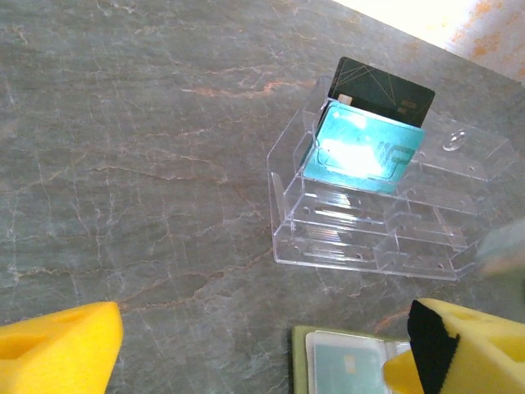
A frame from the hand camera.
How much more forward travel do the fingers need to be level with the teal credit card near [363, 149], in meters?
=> 0.163 metres
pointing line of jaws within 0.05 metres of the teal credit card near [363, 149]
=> no
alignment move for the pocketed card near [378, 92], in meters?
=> right: 0.085 metres, then up: 0.039 metres
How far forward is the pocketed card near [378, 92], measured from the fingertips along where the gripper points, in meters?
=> 0.179 metres
